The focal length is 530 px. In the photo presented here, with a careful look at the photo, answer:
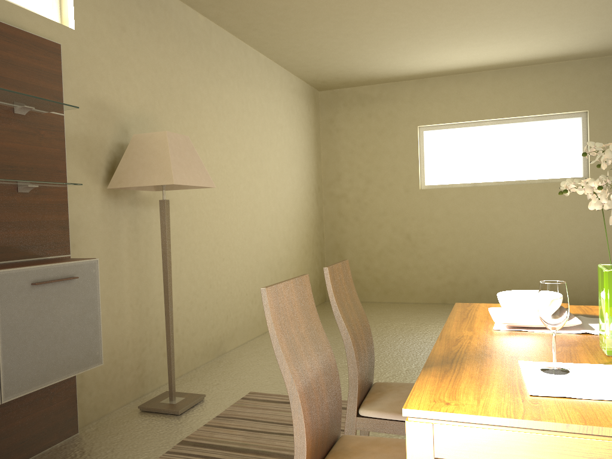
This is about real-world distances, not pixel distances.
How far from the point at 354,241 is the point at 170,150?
4468 mm

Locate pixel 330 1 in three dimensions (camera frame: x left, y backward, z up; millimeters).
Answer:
(-201, -4395, 1891)

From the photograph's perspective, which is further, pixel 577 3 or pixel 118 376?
pixel 577 3

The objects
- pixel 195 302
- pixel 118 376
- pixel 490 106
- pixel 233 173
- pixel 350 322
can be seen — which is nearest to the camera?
pixel 350 322

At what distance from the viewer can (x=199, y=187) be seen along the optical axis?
3670 mm

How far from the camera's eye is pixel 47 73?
2948 mm

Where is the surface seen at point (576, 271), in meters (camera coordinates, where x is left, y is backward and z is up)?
(-3.30, -6.46, -0.51)

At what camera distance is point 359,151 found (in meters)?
7.35

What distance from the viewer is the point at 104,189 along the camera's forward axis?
3.40m

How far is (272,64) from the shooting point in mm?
5983

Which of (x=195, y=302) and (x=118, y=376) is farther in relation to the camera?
(x=195, y=302)

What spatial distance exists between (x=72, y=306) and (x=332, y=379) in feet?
5.01

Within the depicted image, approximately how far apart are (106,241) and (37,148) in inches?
30.0

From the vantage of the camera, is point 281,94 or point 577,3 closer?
point 577,3

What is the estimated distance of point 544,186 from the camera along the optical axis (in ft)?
21.5

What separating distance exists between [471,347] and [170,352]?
7.72 ft

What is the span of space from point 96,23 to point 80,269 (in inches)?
66.0

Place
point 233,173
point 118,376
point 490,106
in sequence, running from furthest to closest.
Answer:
point 490,106
point 233,173
point 118,376

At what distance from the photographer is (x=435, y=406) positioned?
1.16m

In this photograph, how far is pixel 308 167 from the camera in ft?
23.1

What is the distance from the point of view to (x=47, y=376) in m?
2.47

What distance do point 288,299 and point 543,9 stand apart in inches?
172

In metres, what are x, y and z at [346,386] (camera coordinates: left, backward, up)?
(-0.29, -3.76, -1.12)
